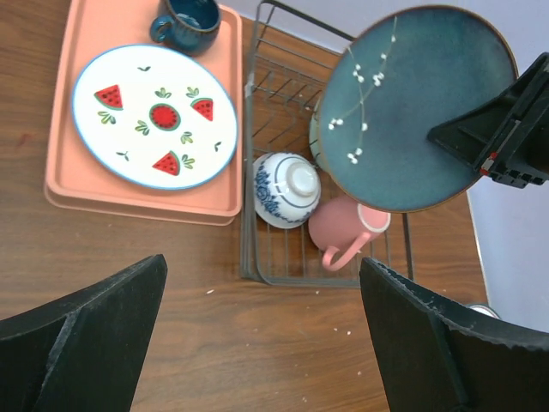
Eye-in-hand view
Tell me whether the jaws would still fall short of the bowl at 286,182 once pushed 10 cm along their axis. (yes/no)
Yes.
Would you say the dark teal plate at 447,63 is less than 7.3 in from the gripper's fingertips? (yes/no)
No.
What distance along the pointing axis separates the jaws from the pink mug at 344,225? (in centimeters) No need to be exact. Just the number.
22
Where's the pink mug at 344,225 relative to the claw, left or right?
right
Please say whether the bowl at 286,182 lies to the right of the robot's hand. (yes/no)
Yes.
